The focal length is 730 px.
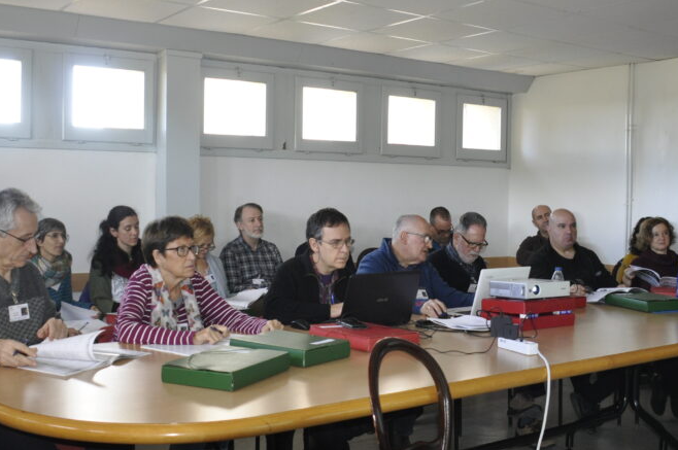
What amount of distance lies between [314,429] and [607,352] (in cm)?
125

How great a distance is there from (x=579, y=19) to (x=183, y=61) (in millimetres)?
3017

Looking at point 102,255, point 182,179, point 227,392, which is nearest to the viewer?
point 227,392

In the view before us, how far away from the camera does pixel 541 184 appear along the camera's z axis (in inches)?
309

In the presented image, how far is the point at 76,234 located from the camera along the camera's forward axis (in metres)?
5.58

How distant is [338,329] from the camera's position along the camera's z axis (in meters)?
2.91

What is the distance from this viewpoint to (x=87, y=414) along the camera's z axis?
182 centimetres

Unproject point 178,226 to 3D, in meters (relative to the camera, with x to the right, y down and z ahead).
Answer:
(-0.66, 0.00, 2.99)

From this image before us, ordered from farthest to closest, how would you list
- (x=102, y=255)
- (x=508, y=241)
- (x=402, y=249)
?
(x=508, y=241) > (x=102, y=255) > (x=402, y=249)

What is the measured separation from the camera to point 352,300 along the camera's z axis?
9.84 ft

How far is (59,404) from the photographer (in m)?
1.91

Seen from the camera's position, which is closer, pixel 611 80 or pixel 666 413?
pixel 666 413

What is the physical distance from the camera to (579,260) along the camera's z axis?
16.0ft

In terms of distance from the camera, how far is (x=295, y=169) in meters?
6.71

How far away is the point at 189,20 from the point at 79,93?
104 cm

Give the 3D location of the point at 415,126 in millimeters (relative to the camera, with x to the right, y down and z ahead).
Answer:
(783, -1010, 7493)

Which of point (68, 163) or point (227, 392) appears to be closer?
point (227, 392)

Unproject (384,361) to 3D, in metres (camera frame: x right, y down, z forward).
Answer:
(0.16, 0.47, 2.51)

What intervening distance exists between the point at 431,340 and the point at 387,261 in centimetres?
105

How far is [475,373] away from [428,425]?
91.7 inches

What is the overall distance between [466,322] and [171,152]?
3328 mm

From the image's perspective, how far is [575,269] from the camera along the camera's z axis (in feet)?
15.8

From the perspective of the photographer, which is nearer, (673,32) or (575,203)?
(673,32)
